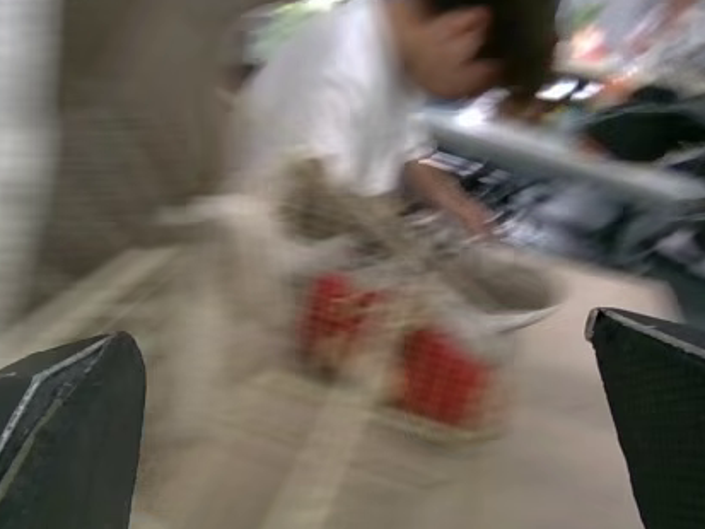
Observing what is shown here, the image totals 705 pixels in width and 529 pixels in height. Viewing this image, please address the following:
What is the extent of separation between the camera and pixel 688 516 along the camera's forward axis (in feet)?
0.256

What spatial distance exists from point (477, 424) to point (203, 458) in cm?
18.7

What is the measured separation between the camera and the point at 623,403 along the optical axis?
0.315 ft

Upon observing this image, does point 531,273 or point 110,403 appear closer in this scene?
point 110,403

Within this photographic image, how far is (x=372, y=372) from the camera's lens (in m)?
0.447

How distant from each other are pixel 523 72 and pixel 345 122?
298 mm

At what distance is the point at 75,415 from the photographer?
0.069m

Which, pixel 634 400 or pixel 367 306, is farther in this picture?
pixel 367 306

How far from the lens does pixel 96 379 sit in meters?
0.077

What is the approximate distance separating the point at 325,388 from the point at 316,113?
57.3 cm

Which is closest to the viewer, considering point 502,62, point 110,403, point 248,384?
point 110,403

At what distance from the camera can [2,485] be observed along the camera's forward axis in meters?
0.057

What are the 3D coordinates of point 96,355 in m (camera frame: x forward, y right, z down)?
(0.079, -0.031, 0.011)

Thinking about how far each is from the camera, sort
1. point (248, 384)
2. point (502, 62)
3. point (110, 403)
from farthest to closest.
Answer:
point (502, 62) → point (248, 384) → point (110, 403)

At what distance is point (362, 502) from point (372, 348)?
0.109 meters

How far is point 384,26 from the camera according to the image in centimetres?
104.3

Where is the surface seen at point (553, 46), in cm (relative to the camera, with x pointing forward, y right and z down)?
(103.4, 29.5, -32.0)

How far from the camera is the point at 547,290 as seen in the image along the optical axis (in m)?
0.562

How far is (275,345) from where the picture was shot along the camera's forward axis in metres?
0.493

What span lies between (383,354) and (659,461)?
36.5 cm

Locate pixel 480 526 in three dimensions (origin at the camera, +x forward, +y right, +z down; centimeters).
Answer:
(37.6, 7.2, 14.7)

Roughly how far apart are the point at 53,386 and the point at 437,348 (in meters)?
0.397

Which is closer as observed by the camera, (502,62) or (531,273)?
(531,273)
